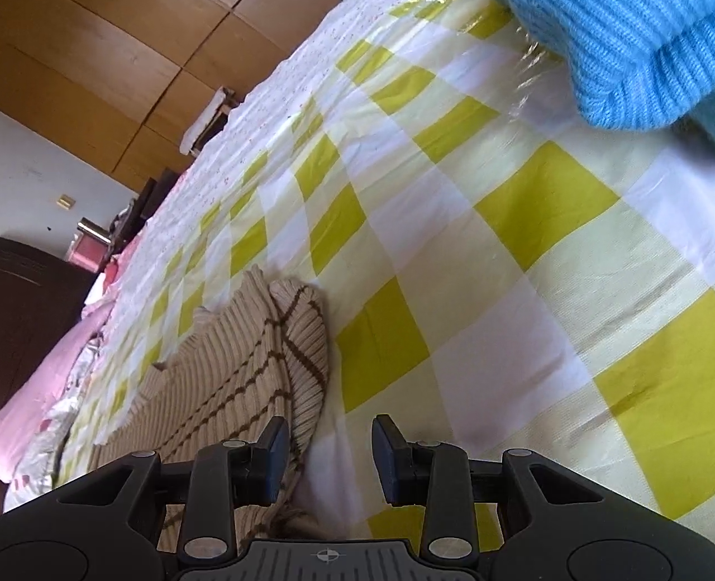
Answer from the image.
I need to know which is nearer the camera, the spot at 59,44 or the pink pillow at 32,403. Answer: The pink pillow at 32,403.
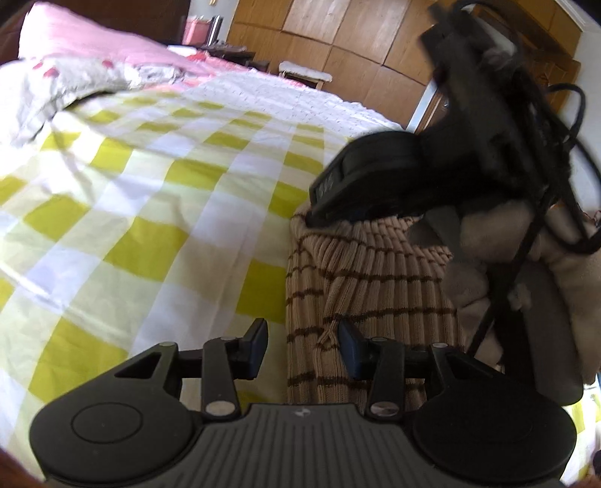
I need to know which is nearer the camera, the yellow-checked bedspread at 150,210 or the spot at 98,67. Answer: The yellow-checked bedspread at 150,210.
